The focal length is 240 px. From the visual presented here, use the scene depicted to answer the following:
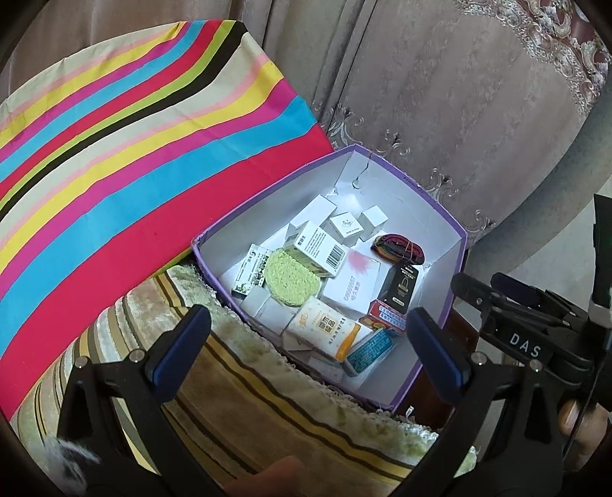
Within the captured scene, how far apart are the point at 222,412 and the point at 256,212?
21.4 cm

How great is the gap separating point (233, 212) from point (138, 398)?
0.655ft

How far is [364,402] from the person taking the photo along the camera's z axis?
14.6 centimetres

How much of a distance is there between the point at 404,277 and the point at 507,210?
77.3 centimetres

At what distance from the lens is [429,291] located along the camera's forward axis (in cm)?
32.1

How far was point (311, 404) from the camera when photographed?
11.0 centimetres

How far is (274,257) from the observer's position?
11.68 inches

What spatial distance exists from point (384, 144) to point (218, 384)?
40.47 inches

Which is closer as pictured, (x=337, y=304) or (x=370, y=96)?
(x=337, y=304)

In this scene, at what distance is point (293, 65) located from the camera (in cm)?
68.8

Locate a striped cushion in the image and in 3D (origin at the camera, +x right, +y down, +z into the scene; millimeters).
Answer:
(237, 386), at (-38, 78, 103)

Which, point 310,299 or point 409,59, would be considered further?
point 409,59

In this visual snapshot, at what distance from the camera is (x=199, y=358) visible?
11.1cm

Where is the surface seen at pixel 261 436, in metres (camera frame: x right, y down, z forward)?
(-0.023, 0.094, 0.082)

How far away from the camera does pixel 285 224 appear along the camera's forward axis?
36.6 centimetres

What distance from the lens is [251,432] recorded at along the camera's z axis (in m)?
0.082

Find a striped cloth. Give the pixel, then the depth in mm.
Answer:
(126,153), 245 mm

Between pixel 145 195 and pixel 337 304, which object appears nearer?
pixel 145 195

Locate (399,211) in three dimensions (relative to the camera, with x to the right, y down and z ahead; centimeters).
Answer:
(15.6, -4.9, 38.8)

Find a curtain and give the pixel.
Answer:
(440,96)
